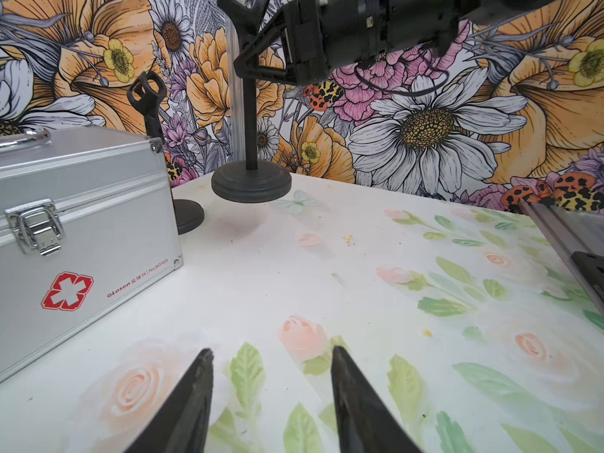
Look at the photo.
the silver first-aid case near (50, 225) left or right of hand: left
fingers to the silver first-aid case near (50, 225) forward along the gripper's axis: 4.8 inches
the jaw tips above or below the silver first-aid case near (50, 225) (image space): below
